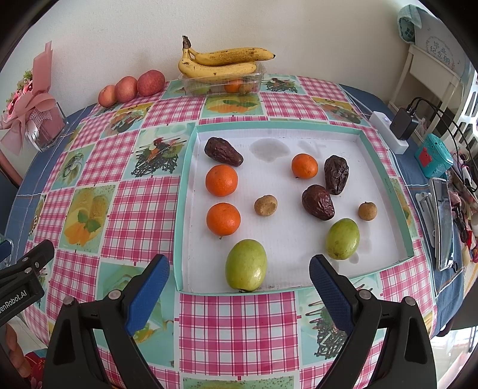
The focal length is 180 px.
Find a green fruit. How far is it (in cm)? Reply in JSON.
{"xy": [246, 264], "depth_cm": 15.6}
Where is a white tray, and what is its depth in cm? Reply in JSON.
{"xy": [291, 235], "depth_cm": 20.3}
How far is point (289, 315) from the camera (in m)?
0.161
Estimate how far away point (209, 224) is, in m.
0.189
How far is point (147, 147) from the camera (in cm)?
28.5
